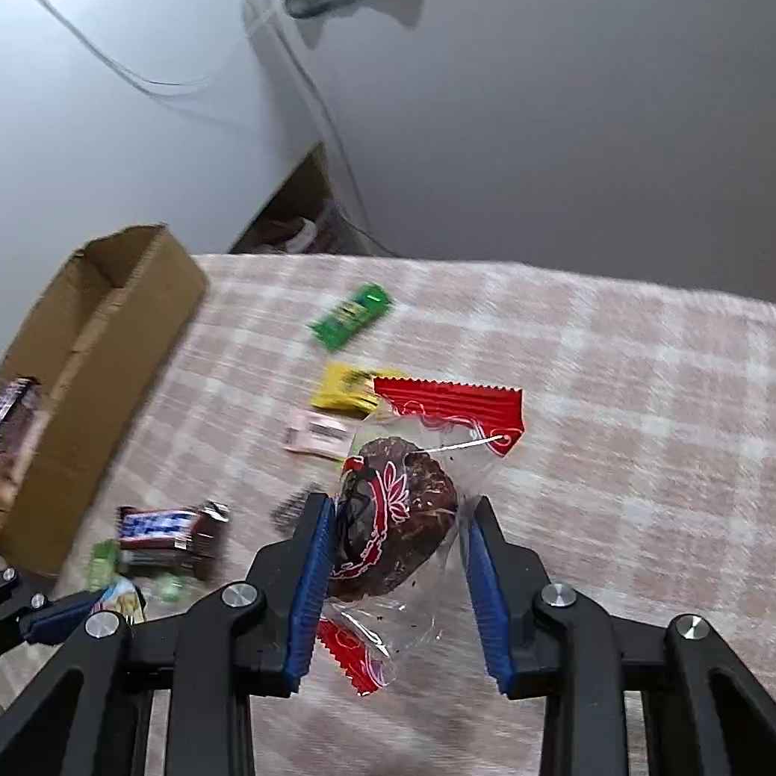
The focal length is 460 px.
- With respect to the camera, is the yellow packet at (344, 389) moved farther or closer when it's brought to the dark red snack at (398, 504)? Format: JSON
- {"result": "closer"}
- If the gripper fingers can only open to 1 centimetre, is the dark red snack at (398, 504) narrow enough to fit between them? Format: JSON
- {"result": false}
